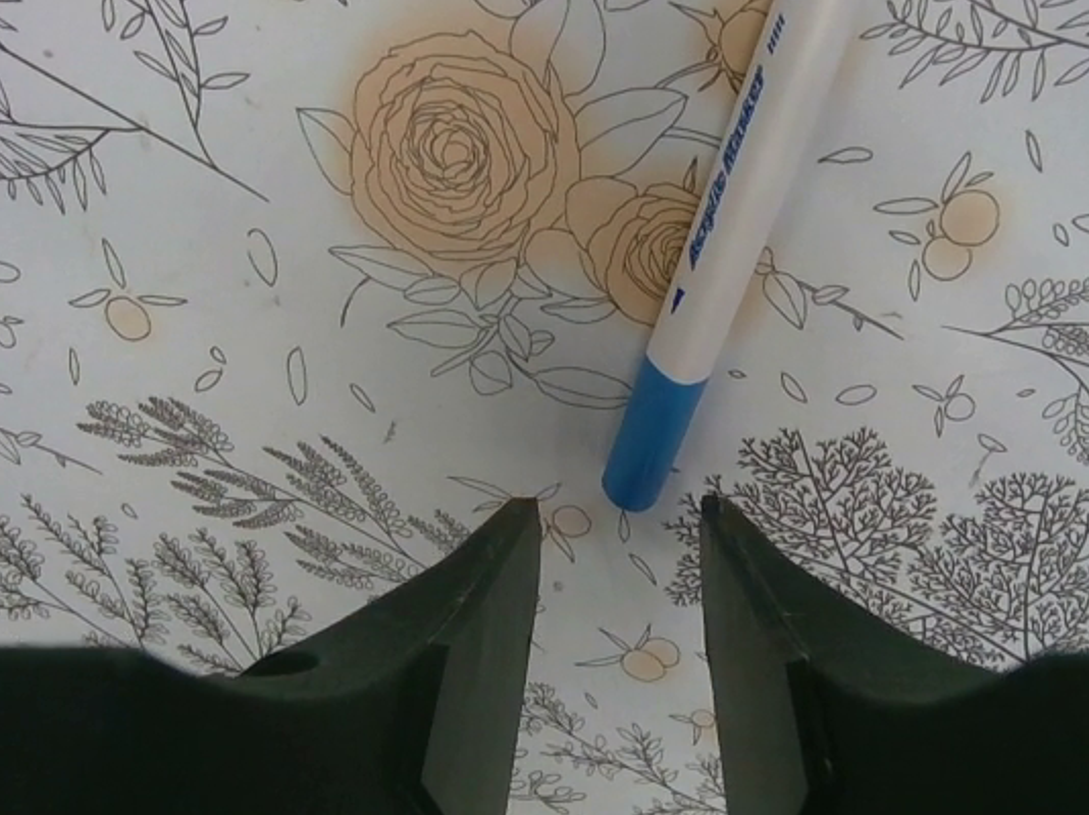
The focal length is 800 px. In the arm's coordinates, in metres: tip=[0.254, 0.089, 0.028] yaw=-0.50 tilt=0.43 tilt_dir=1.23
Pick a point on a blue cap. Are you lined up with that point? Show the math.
Blue cap: at (661, 404)
Going straight down, the gripper lands at: (621, 488)
Offset right in the picture ≈ 0.007 m
Offset up in the picture ≈ 0.019 m
Picture right, in the arm's axes = (cos(yaw), sin(yaw)) = (cos(-0.50), sin(-0.50)) = (0.878, -0.479)
Picture up, in the arm's axes = (-sin(yaw), cos(yaw)) = (0.479, 0.878)
Move = offset right * picture right + offset up * picture up = 0.007 * (0.878, -0.479) + 0.019 * (0.479, 0.878) = (0.015, 0.013) m
Goal = tip + move = (0.254, 0.089) + (0.015, 0.013) = (0.269, 0.102) m
Length of the move = sqrt(0.015^2 + 0.013^2) = 0.01985 m
Lined up (within 0.02 m)? 0.01985 < 0.02, so yes
